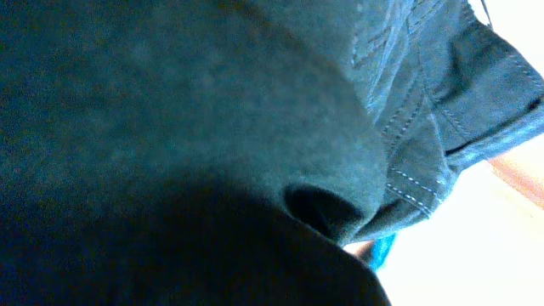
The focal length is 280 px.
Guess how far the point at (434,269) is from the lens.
80.4 centimeters
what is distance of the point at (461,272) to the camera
78.0 centimeters
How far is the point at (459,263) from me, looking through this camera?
78.6 centimeters
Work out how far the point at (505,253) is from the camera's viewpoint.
74.4 centimeters
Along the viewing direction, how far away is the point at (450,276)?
78.8 centimeters
